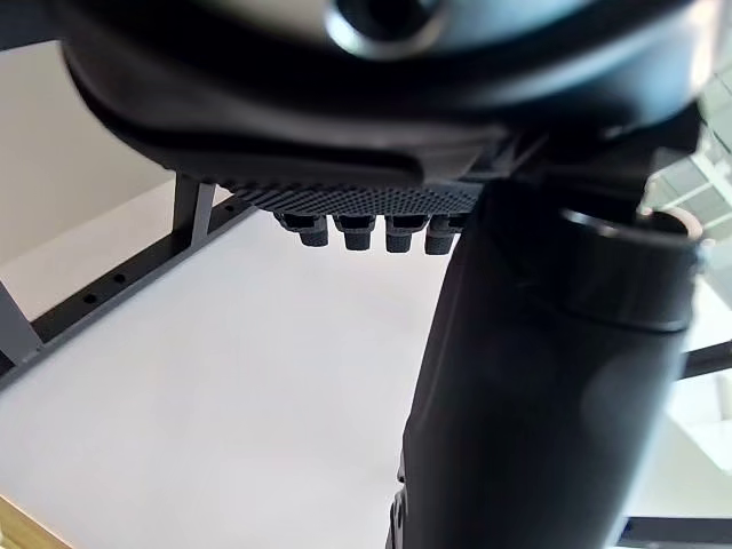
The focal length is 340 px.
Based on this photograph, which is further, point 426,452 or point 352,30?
point 426,452

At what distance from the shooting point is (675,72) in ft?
0.136

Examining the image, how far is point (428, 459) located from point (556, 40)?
0.067 metres

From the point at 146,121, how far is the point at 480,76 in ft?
0.146

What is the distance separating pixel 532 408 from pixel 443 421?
0.016 meters

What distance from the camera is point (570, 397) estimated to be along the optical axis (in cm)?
5.2

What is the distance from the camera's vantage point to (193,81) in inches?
1.65

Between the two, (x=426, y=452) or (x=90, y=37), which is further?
(x=426, y=452)

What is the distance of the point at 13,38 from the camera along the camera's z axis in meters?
0.104

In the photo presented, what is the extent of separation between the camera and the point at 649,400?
2.00 inches

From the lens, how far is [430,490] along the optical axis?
0.065 metres

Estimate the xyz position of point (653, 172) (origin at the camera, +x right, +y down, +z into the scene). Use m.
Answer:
(0.039, -0.017, 0.048)

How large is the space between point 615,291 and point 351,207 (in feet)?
0.180

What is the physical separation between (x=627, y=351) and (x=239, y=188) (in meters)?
0.070

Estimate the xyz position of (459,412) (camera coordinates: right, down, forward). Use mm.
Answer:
(14, 21, 59)

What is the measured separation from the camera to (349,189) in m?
0.063

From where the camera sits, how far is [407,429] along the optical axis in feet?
0.250

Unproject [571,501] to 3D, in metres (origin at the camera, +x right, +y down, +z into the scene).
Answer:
(0.030, 0.033, 0.053)

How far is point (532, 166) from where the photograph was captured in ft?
0.165
